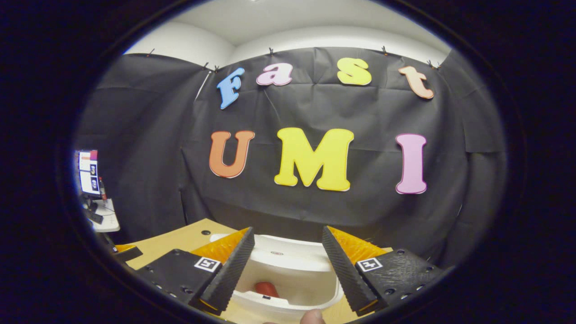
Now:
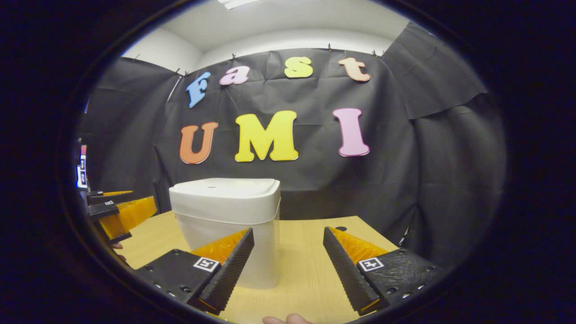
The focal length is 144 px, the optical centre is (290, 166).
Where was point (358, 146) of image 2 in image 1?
[416, 183]
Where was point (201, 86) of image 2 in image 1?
[235, 84]
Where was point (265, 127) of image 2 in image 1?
[313, 148]
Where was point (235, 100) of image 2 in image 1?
[276, 106]
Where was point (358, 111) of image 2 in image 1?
[423, 139]
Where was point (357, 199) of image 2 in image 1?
[398, 234]
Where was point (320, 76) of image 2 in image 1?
[380, 85]
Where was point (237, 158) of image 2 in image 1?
[276, 180]
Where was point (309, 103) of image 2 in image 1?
[368, 120]
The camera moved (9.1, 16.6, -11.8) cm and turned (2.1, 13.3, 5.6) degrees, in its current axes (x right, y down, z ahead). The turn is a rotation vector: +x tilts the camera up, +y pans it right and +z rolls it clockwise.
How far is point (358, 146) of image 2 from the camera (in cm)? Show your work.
Match in image 1: (416, 183)
Lens distortion: too large to triangulate
Depth by eye ~ 67.5 cm
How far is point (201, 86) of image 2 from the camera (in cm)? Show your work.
Match in image 1: (235, 84)
Lens distortion: too large to triangulate
Depth by eye ~ 82.7 cm
